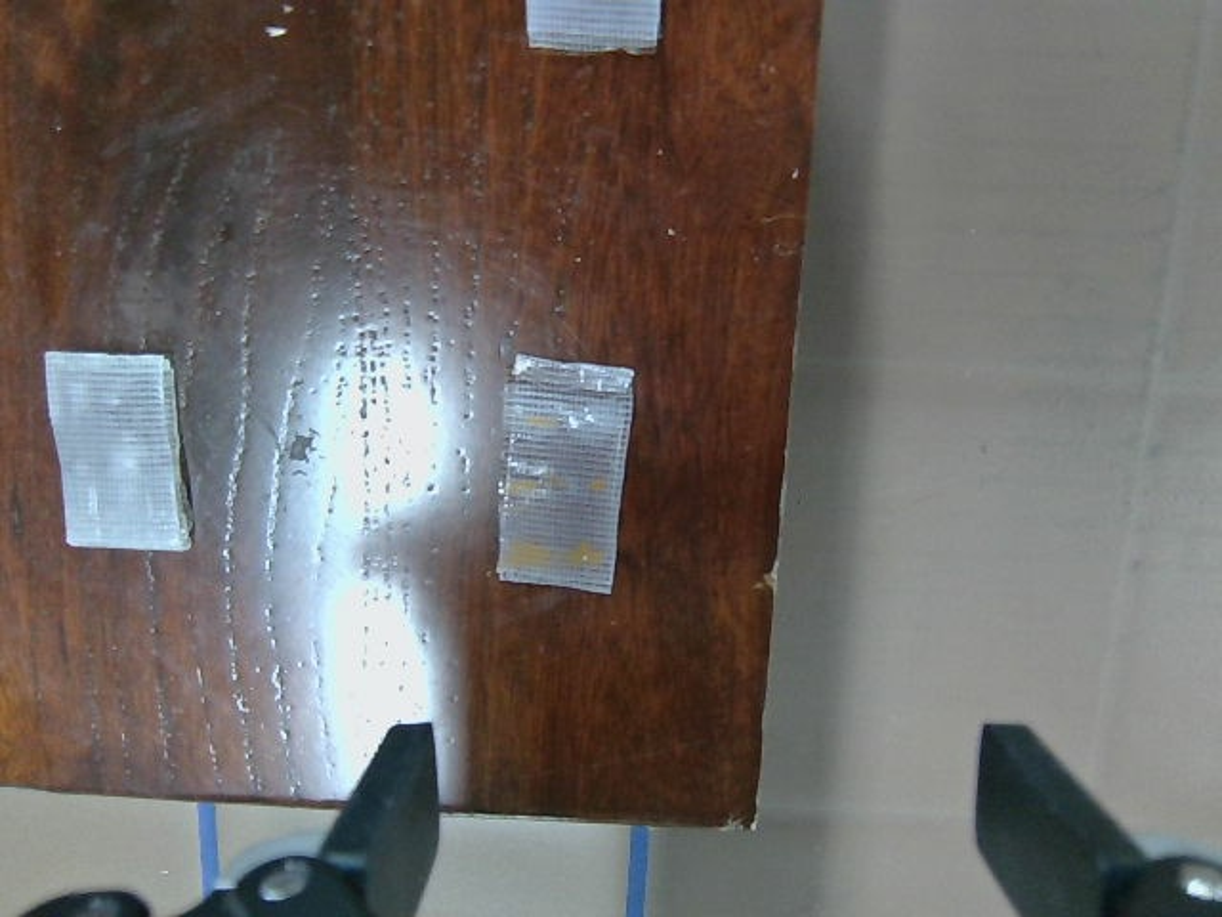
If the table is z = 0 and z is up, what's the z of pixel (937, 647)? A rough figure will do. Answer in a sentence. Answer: It's 0 cm up.
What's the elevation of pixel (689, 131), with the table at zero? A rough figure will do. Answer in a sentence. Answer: It's 20 cm up.
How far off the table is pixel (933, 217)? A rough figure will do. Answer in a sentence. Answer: It's 0 cm up.
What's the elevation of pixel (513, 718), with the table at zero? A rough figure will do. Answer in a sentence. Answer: Its height is 21 cm.
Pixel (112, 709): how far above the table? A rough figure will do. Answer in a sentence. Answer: It's 21 cm up.
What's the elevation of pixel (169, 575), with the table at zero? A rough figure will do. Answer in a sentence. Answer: Its height is 21 cm.
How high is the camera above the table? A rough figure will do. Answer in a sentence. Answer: The camera is at 43 cm.
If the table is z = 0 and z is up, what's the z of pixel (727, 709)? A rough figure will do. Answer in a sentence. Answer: It's 21 cm up.
